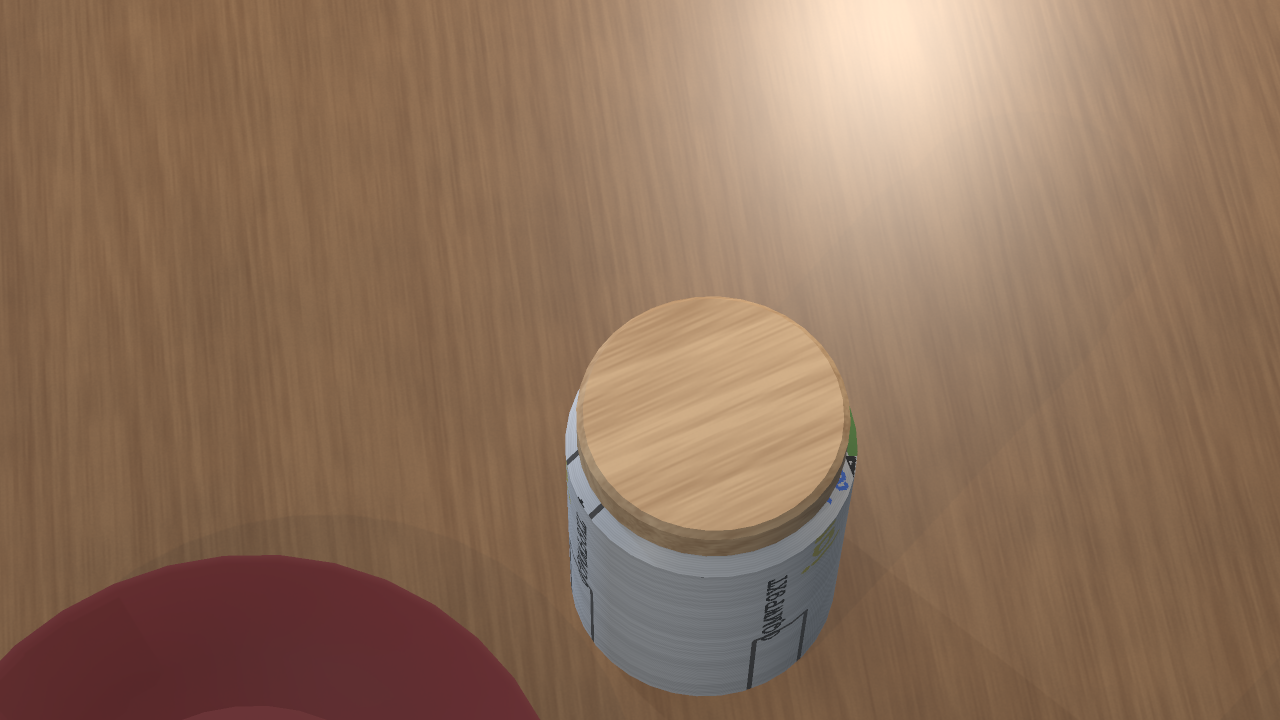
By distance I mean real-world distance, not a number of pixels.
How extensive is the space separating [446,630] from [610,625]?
0.053 meters

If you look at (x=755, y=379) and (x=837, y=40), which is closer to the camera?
(x=755, y=379)

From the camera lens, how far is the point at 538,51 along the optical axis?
38.24 inches

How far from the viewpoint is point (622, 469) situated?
75.8 centimetres

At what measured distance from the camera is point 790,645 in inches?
32.75

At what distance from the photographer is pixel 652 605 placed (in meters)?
0.790

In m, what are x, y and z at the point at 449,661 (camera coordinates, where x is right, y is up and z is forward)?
(-0.060, -0.095, 0.836)

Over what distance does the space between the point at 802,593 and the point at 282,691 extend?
0.565ft

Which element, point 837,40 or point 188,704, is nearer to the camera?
point 188,704

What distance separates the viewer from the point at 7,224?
934 mm

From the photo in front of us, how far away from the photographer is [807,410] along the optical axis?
0.767 meters

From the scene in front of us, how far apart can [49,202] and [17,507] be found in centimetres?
11.9

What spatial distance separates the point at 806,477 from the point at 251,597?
19.8 centimetres

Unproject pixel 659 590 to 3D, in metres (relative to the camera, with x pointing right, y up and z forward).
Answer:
(0.006, -0.067, 0.779)

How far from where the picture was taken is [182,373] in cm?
90.6

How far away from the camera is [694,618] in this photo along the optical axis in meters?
0.791

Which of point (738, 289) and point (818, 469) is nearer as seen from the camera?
point (818, 469)
